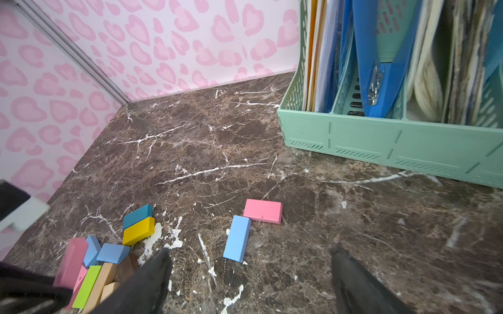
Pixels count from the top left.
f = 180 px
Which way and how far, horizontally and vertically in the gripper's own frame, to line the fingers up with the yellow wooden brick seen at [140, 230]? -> left by 21.6 centimetres, then down by 18.7 centimetres
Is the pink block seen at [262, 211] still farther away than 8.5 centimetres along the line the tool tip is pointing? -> yes
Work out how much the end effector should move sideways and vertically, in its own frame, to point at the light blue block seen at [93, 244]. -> left by 32.9 centimetres, then down by 22.9 centimetres
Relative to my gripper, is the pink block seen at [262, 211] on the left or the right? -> right
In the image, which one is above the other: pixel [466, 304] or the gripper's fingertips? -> the gripper's fingertips
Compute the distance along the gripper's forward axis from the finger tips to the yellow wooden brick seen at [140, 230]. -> approx. 18.5 centimetres
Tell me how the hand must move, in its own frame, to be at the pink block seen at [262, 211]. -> right by 2.0 centimetres, then down by 11.2 centimetres, then forward by 15.7 centimetres
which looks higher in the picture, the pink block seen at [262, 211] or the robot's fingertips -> the pink block seen at [262, 211]
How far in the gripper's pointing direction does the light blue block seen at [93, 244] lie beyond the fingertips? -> approx. 18.8 centimetres
